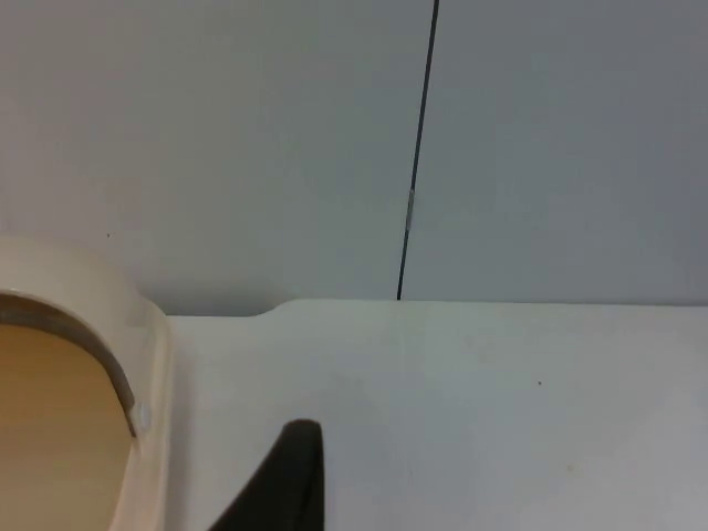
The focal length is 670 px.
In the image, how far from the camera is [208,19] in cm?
49.6

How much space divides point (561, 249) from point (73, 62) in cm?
46.4

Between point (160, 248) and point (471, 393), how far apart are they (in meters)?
0.33

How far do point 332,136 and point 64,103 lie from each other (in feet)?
0.70

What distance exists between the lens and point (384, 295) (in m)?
0.71

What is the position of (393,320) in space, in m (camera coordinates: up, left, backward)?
(-0.037, -0.042, -0.696)

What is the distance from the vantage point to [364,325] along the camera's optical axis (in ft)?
2.25

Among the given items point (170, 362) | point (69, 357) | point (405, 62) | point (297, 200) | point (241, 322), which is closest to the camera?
point (69, 357)

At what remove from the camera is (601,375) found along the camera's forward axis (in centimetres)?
65.3

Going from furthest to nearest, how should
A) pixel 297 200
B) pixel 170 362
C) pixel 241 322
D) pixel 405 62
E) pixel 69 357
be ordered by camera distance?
pixel 241 322
pixel 297 200
pixel 405 62
pixel 170 362
pixel 69 357

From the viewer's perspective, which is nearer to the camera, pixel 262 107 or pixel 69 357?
pixel 69 357

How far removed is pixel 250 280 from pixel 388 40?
285 mm

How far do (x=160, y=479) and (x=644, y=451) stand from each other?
0.41m

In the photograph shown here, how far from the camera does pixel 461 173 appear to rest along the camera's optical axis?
59.9cm

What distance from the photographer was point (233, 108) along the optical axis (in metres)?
0.55

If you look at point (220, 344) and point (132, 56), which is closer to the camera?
point (132, 56)

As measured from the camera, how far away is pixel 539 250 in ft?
2.19

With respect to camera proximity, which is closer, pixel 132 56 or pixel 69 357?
pixel 69 357

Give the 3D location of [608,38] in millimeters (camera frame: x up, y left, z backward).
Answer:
(187, -194, -515)

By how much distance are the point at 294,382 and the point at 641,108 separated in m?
0.38

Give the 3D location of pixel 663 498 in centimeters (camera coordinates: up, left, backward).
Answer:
(-17.5, -25.4, -55.7)

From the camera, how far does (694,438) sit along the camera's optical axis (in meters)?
0.60

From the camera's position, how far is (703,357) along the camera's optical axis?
678mm
